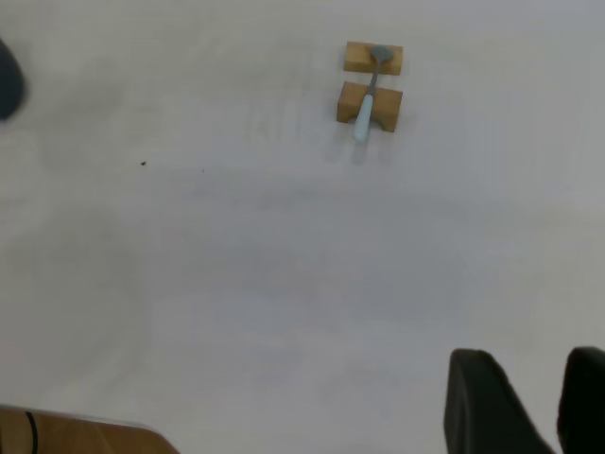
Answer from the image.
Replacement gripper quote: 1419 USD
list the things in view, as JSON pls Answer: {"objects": ["spoon-like utensil", "wooden blocks", "pale surface", "black gripper fingers", "brown object at lower left", "dark object at upper left"]}
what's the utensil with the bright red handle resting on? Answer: Its handle is pale blue-grey, not red, and it's resting on wooden blocks.
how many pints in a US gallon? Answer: 8 pints
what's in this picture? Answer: A wrist camera view of a pale, scuffed surface with a small utensil resting on two wooden blocks, dark gripper fingers at the lower right and a brown object at the lower left.
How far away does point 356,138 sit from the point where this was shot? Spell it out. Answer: fifty-three centimetres
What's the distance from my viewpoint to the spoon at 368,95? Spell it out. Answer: fifty-five centimetres
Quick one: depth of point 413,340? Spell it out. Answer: forty-eight centimetres
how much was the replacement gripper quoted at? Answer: 1419 USD
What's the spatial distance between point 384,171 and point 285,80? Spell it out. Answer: fifteen centimetres
